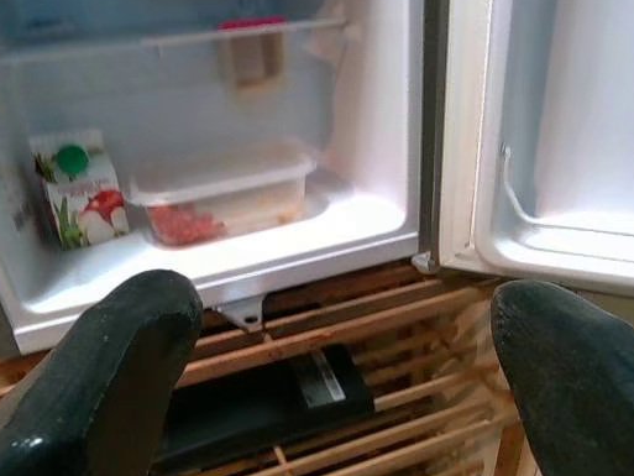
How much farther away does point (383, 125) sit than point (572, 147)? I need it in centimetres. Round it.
About 12 cm further away.
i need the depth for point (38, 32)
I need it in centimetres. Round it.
About 57 cm.
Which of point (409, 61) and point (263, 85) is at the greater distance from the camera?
Point (263, 85) is further away.
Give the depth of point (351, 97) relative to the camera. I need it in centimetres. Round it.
I'd estimate 54 cm.
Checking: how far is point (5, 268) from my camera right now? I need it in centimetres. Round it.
I'd estimate 38 cm.
